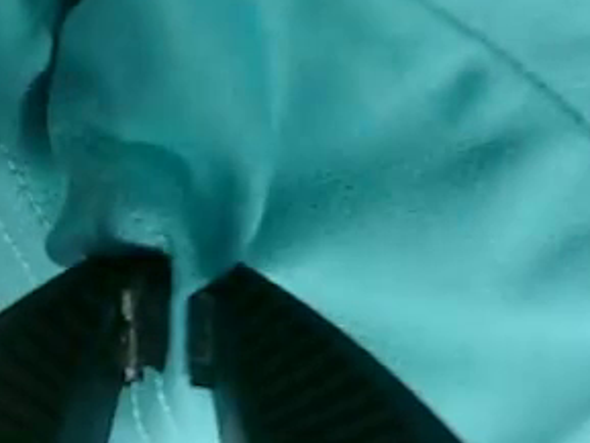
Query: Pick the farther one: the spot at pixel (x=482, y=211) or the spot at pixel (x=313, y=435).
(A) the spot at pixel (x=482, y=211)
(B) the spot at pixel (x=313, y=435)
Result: A
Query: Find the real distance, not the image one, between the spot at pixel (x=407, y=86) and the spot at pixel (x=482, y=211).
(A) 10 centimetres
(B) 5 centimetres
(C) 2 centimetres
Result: C
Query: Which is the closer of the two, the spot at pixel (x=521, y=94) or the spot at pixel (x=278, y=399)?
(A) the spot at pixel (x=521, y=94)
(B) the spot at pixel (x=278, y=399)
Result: B
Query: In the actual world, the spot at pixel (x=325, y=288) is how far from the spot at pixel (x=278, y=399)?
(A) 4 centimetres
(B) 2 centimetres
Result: A
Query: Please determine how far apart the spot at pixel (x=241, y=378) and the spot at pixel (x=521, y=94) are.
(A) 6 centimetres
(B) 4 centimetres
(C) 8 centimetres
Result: A
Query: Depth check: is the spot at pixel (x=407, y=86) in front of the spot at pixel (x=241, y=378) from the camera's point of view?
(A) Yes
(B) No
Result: B
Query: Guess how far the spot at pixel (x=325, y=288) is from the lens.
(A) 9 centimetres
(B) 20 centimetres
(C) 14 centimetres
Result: C
